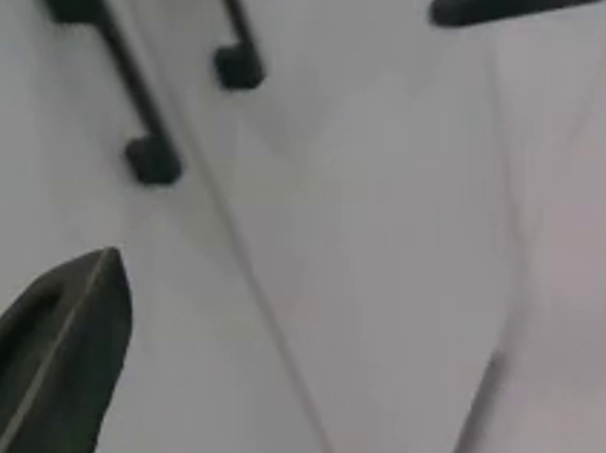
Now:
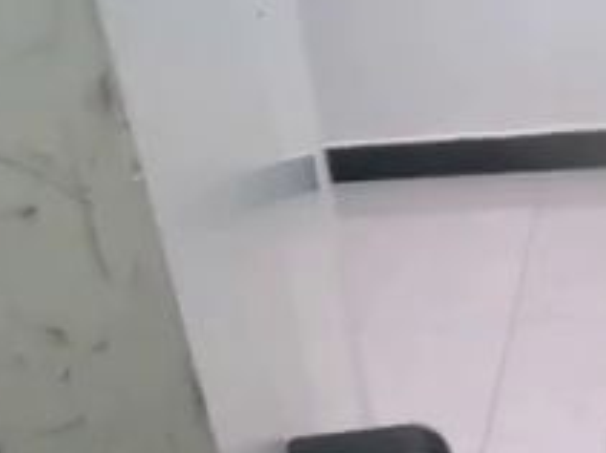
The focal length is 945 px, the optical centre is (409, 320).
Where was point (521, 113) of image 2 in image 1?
out of view
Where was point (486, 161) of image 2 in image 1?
out of view
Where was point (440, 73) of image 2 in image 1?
out of view
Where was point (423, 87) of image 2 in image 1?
out of view
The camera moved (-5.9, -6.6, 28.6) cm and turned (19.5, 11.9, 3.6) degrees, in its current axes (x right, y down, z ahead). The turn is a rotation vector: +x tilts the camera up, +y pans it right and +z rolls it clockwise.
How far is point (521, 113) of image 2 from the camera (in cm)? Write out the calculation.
Match in image 1: out of view, so can't triangulate
Estimated depth ≈ 153.2 cm
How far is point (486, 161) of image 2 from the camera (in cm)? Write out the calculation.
Match in image 1: out of view, so can't triangulate
Estimated depth ≈ 156.5 cm
